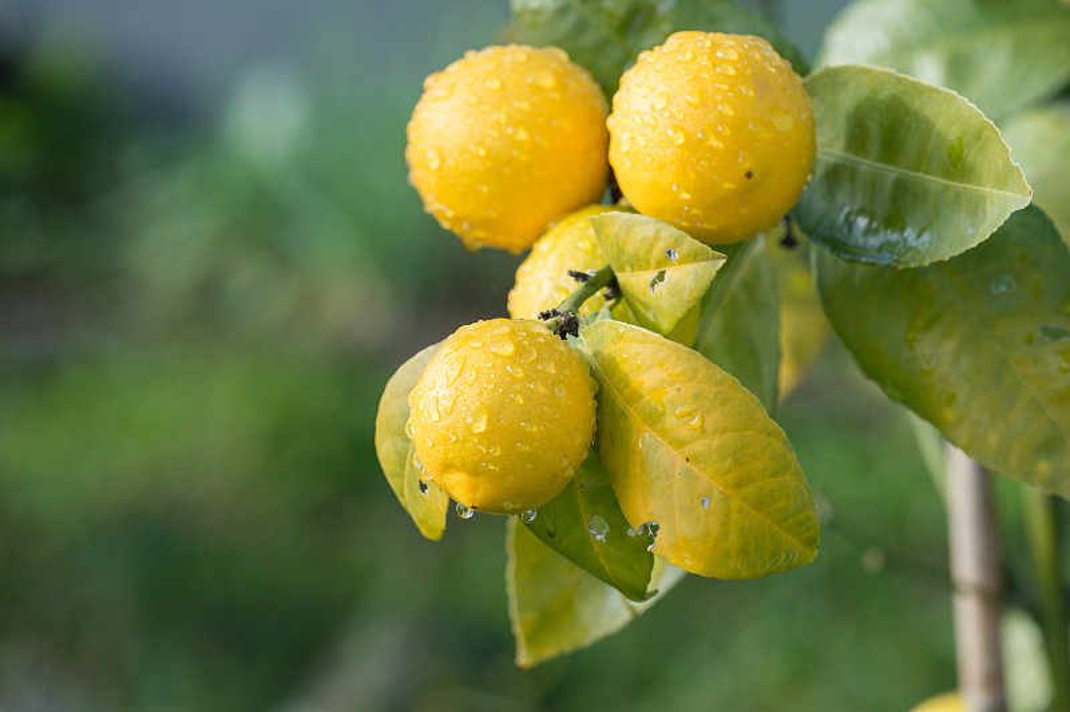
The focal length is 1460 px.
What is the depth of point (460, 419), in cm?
38.2
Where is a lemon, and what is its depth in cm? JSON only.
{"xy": [712, 134], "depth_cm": 41.3}
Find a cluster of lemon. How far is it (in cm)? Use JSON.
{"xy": [546, 197], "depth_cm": 45.5}
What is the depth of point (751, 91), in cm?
41.4
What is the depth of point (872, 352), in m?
0.469
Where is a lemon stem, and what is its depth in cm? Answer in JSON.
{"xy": [578, 300], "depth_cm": 41.4}
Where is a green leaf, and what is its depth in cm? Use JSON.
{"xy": [697, 457], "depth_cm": 38.2}
